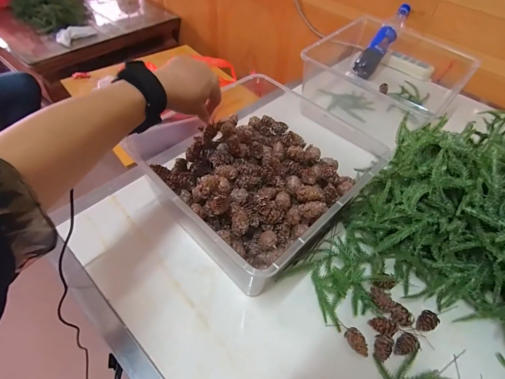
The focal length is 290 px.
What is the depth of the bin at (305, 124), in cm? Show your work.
Edge pixels: (122, 140), (263, 290)
Real span ~ 34.2 cm
Apparent span = sqrt((263 - 122)**2 + (290 - 140)**2) = 206 px
Distance = focal length * real span / apparent span = 290 * 34.2 / 206 = 48.1 cm
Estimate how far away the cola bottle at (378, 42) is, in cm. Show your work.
Edge pixels: (408, 4), (357, 76)
Real span ~ 25.3 cm
Apparent span = sqrt((408 - 357)**2 + (76 - 4)**2) = 88 px
Distance = focal length * real span / apparent span = 290 * 25.3 / 88 = 83.4 cm
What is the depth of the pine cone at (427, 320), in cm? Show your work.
Edge pixels: (416, 321), (440, 321)
Real span ~ 3.5 cm
Apparent span = 440 - 416 = 24 px
Distance = focal length * real span / apparent span = 290 * 3.5 / 24 = 42.3 cm
